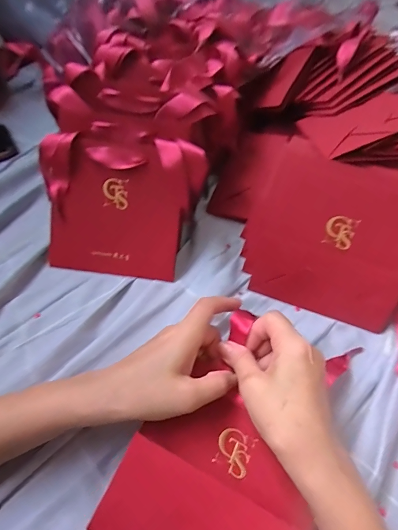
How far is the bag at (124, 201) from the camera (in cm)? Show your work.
Endpoints: (40, 167), (208, 167)
True size: about 18.2 cm
Apparent size = 208 - 40 = 168 px
Focal length: about 340 px
Depth = focal length * true size / apparent size = 340 * 18.2 / 168 = 36.8 cm
